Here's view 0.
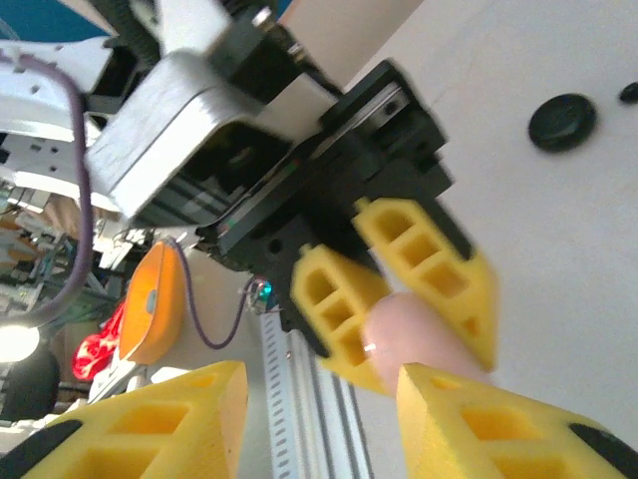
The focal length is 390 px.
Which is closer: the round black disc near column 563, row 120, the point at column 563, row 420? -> the point at column 563, row 420
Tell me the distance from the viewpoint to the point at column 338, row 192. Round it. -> approx. 14 centimeters
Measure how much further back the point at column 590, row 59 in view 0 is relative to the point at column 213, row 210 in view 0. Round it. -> approx. 19 centimeters
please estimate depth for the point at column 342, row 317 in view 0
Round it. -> approx. 13 centimeters
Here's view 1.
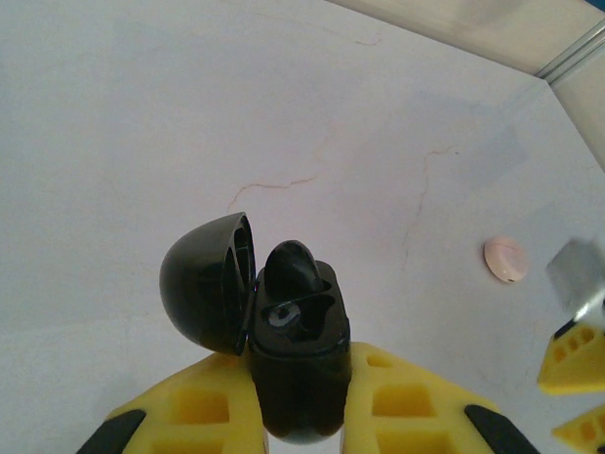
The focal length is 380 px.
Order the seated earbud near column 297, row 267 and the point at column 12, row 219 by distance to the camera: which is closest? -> the seated earbud near column 297, row 267
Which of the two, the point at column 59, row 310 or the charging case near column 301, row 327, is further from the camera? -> the point at column 59, row 310
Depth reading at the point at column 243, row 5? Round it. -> approx. 40 centimeters
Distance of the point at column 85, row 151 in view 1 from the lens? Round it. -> approx. 25 centimeters
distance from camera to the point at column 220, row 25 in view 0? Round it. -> approx. 9 centimeters
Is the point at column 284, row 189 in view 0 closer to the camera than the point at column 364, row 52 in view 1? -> yes
